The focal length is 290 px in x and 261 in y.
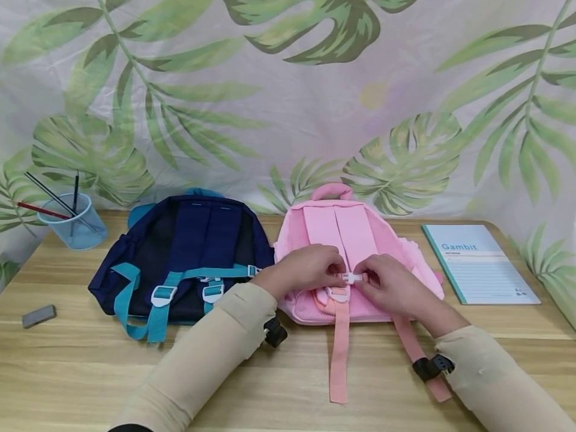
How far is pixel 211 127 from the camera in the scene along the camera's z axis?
54.5 cm

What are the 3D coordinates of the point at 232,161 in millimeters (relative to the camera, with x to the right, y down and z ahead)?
(-117, -127, 610)

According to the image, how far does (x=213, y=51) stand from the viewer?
0.433m

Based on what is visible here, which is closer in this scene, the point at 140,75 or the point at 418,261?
the point at 140,75

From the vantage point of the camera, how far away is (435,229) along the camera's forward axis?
2.205 ft

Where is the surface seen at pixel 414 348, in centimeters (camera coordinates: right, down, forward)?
(20.1, 23.4, 47.2)

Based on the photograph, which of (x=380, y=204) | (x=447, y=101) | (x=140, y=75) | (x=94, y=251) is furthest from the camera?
(x=380, y=204)

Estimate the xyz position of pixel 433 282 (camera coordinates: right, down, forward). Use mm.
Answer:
(254, 129, 521)

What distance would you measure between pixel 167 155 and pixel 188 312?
1.071 feet

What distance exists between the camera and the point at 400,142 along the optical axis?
0.595m

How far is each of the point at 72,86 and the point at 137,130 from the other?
0.106 metres

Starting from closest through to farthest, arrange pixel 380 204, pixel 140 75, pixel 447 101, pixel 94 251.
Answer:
pixel 140 75 < pixel 447 101 < pixel 94 251 < pixel 380 204

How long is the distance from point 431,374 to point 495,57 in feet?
1.754

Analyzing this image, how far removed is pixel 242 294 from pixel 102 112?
1.252 ft

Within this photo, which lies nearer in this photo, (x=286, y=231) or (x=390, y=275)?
(x=390, y=275)

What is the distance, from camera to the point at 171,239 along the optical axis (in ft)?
1.841

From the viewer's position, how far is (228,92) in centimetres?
48.8

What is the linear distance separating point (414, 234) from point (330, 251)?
11.16 inches

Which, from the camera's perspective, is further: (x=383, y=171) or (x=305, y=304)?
(x=383, y=171)

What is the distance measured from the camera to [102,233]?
609 mm

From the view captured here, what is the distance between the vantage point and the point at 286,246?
0.557 metres

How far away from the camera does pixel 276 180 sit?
657 millimetres

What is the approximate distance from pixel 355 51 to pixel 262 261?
40.5 centimetres
